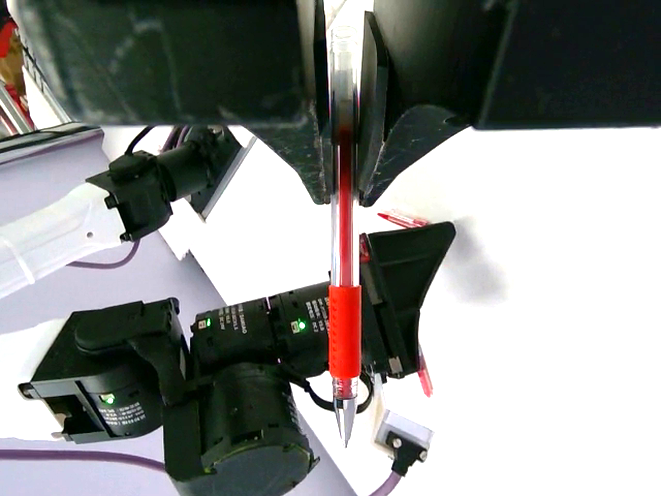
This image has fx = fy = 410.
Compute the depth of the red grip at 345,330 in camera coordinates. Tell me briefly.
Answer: 127 mm, roughly.
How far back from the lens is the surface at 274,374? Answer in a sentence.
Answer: Its depth is about 228 mm.
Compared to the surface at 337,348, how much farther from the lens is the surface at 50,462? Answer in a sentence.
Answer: The gap is 458 mm.
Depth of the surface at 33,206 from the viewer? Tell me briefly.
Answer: Roughly 689 mm from the viewpoint.
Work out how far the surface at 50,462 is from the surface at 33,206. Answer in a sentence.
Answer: The distance is about 410 mm.
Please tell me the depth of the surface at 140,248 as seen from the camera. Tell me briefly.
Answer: About 759 mm from the camera.
